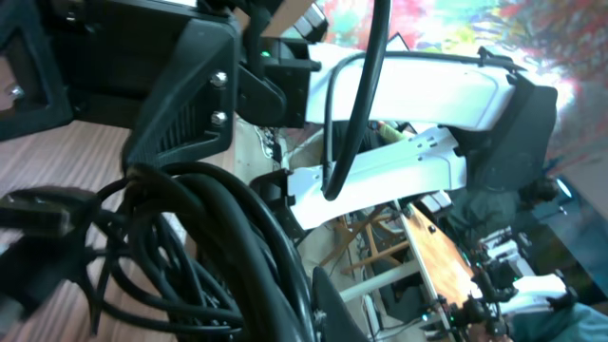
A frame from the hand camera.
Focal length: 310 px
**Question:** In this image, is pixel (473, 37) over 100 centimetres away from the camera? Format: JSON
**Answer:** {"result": true}

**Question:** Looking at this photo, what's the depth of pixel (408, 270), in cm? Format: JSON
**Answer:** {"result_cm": 144}

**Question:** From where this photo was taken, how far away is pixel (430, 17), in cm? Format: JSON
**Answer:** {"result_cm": 223}

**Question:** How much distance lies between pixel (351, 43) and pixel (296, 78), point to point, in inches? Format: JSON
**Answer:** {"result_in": 87}

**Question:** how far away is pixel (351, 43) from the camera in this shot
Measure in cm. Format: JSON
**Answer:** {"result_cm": 225}

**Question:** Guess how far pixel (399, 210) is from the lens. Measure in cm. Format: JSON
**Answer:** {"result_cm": 141}

